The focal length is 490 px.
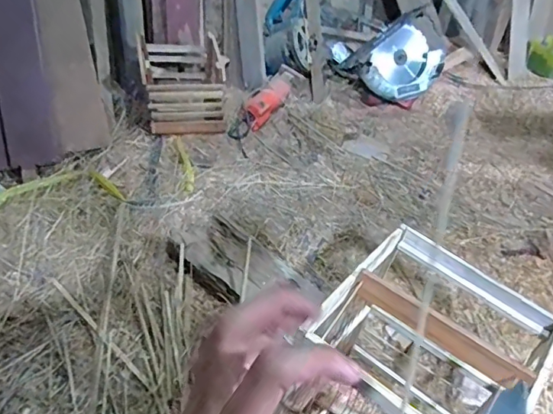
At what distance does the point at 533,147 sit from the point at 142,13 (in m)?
1.152

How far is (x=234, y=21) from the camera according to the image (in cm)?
139.5

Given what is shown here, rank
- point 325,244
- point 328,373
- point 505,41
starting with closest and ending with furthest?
point 328,373, point 325,244, point 505,41

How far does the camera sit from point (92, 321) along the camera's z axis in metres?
0.865

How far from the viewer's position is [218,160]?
1219mm

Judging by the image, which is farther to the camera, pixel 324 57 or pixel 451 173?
pixel 324 57

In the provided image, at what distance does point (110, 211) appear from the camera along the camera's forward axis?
1.065 meters

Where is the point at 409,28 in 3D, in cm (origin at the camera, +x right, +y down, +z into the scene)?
(35.8, -48.1, 132.0)

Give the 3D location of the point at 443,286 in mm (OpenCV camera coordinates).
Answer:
(345, 163, 1015)

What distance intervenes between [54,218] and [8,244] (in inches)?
3.92

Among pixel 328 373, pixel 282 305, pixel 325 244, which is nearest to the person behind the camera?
pixel 328 373

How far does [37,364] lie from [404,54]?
1.111m

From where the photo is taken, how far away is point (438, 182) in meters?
1.231

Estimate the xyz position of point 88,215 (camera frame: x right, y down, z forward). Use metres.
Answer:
(-0.395, 0.017, 1.051)

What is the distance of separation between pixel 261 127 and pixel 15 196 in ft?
1.999

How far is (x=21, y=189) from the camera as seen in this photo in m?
1.072

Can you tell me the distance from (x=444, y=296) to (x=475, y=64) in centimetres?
98.2

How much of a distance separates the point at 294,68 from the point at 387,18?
1.524ft

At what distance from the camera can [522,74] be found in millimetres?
1611

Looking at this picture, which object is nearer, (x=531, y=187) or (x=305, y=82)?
(x=531, y=187)

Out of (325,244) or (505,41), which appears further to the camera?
(505,41)

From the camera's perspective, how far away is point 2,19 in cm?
101.4

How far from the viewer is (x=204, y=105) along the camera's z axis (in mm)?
1267
